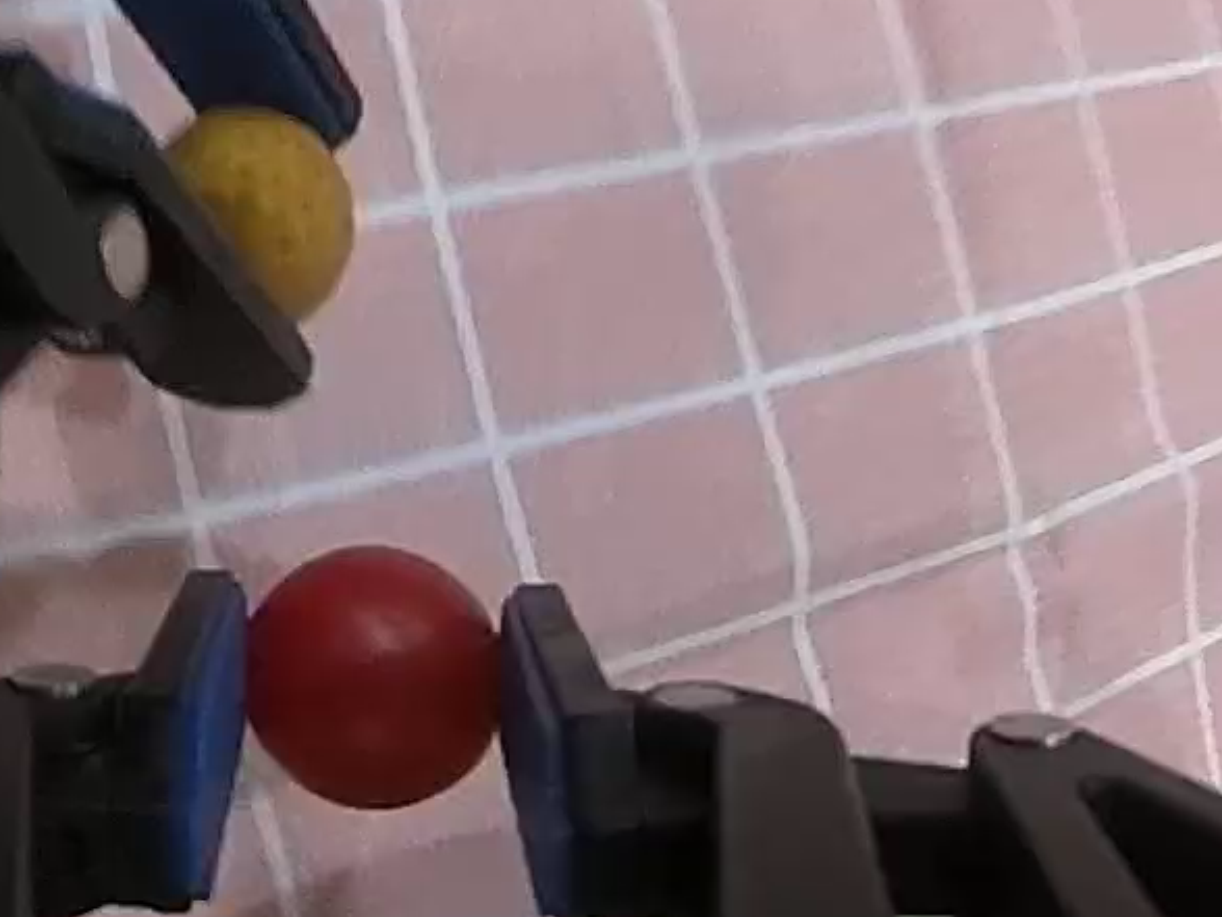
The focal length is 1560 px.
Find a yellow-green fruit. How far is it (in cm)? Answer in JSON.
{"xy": [256, 171], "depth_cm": 15.1}
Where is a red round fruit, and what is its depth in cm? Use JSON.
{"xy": [373, 649], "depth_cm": 13.6}
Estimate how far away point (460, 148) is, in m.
0.236
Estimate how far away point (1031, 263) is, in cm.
26.8
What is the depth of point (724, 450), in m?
0.241
